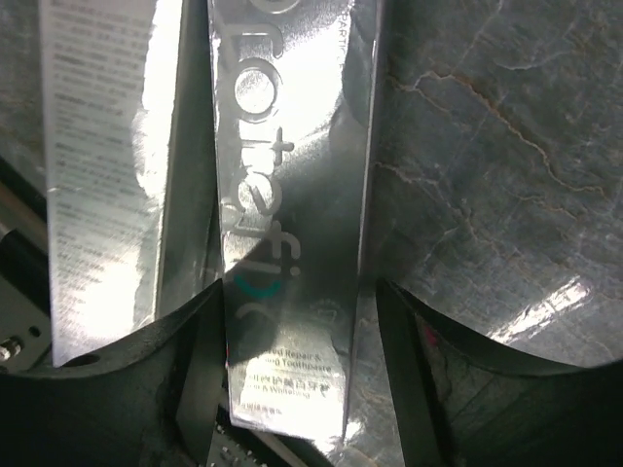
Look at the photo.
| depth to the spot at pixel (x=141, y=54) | 10.4 cm |
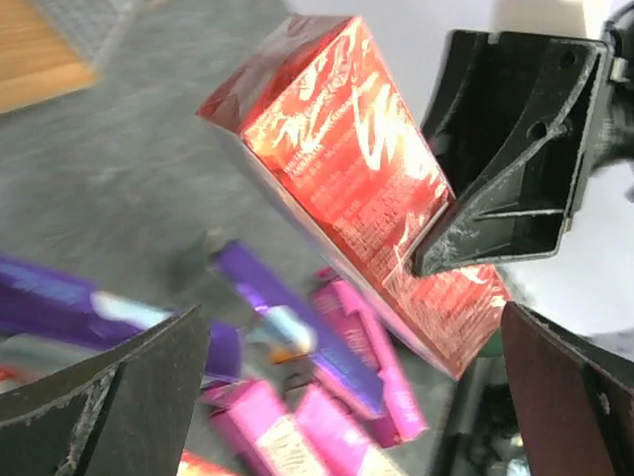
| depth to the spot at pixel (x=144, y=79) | 50.1 cm |
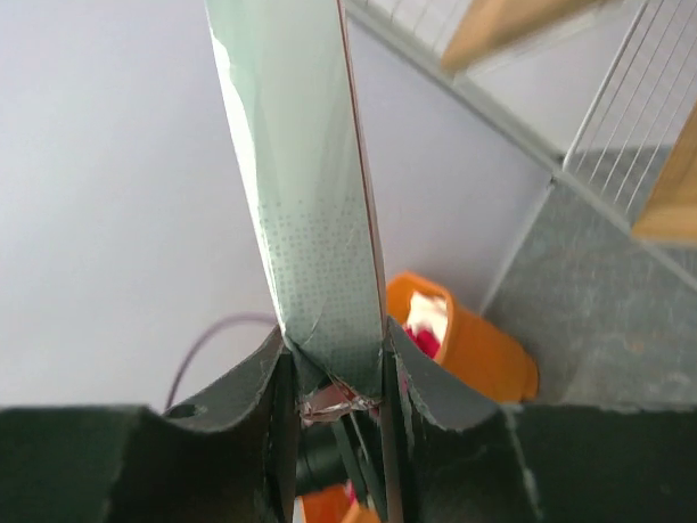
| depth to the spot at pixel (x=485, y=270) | 81.2 cm |
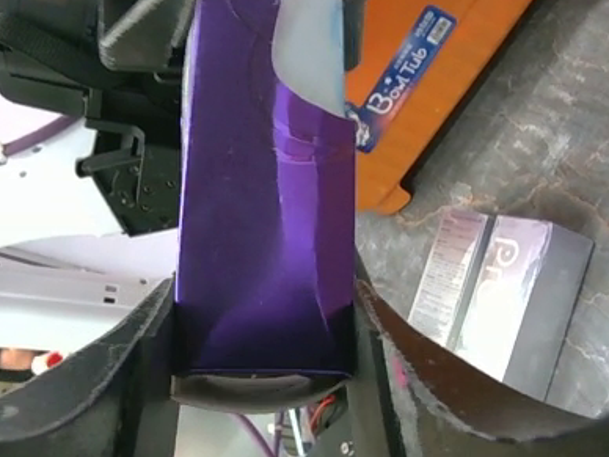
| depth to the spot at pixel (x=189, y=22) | 16.4 cm |
